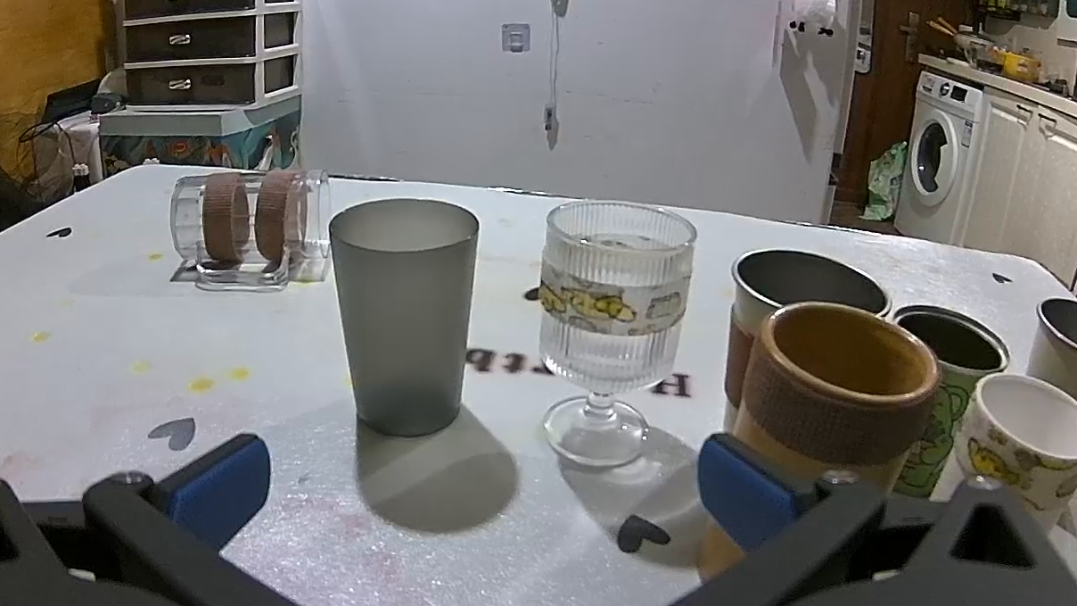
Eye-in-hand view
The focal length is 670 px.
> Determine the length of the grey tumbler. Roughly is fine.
Approximately 12 centimeters.
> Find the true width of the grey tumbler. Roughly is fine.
Approximately 6 centimeters.
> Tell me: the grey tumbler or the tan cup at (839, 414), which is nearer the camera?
The tan cup.
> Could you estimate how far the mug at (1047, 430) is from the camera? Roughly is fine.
Approximately 20 centimeters.
